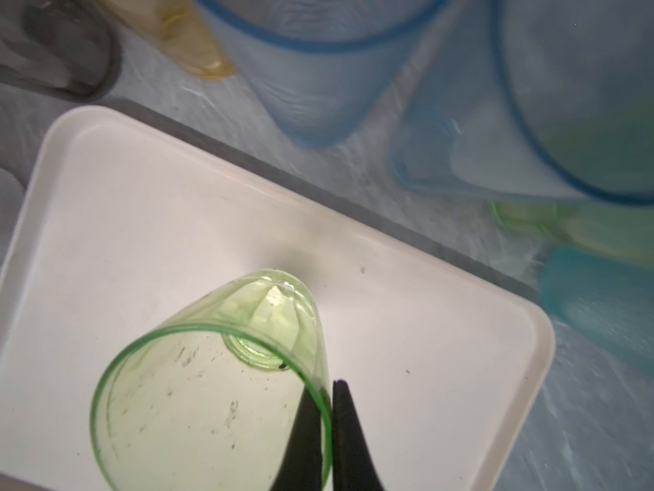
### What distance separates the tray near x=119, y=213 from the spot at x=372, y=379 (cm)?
21.5

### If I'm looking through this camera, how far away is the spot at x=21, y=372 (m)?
0.204

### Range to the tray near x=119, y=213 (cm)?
19.3

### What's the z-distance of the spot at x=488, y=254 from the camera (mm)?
211

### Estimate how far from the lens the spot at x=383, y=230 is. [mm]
206

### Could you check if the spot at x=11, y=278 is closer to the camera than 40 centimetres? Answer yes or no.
Yes.

